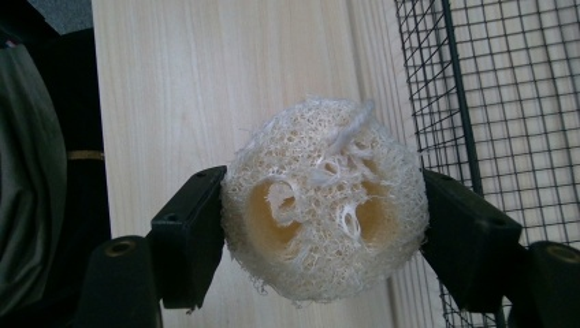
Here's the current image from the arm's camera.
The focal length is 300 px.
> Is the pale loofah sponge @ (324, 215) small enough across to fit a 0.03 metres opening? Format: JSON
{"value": false}
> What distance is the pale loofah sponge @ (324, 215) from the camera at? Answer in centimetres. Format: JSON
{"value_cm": 7.2}
